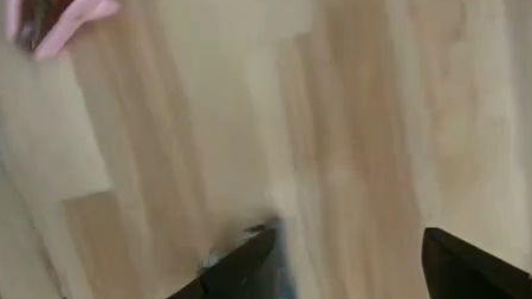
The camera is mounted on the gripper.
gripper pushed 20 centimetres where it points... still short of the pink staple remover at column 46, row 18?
no
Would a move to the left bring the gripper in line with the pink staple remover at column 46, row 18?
yes
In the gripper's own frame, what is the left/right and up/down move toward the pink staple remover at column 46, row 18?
14.9 centimetres to the left / 6.5 centimetres up
